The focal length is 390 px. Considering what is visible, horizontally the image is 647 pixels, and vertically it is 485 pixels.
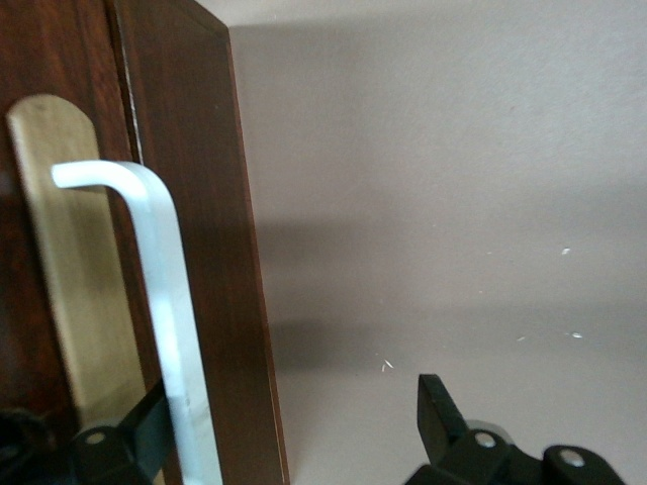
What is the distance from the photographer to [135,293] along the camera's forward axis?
150mm

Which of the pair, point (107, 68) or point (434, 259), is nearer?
point (107, 68)

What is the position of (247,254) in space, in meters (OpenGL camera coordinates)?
(-0.053, -0.005, -0.261)

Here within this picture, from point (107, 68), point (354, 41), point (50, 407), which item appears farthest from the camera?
point (354, 41)

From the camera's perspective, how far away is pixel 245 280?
255 mm

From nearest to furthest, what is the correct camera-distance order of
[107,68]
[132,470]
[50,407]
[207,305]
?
1. [132,470]
2. [50,407]
3. [107,68]
4. [207,305]

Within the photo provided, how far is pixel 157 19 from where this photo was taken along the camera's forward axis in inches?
7.00

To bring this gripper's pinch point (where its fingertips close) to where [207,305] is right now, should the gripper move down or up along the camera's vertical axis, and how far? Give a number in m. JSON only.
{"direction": "up", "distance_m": 0.031}

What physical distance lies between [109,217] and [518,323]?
9.35 inches

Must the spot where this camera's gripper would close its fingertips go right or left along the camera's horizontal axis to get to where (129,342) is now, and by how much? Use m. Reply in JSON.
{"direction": "left", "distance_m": 0.062}

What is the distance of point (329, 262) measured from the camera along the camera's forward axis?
27.0 centimetres

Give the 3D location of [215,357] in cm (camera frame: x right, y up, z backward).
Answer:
(-6.0, -5.9, -21.0)

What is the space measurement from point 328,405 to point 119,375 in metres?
0.185

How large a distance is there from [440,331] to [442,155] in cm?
11.6

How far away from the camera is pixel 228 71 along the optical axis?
251 millimetres

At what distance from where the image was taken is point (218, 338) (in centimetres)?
21.6

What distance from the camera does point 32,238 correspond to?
11.2cm

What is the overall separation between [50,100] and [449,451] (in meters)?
0.153

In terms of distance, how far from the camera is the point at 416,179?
0.248m

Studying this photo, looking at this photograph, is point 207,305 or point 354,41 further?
point 354,41

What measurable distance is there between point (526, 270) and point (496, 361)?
2.52 inches

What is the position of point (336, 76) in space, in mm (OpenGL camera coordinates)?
(6, 107, -246)

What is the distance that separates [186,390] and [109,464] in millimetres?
34

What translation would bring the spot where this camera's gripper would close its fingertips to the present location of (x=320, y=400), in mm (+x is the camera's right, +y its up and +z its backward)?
(6, -52, -127)

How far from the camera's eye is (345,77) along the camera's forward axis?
0.245m

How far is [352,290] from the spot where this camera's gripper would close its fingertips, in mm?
114
